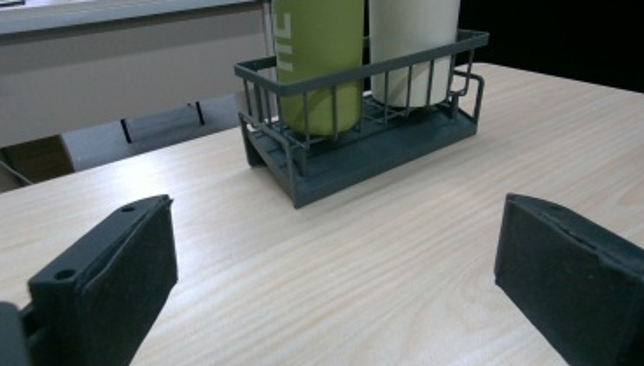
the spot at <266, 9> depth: 156 centimeters
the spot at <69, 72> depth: 129 centimeters
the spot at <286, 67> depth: 30 centimeters
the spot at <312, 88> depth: 28 centimeters
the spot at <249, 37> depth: 159 centimeters
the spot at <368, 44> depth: 40 centimeters
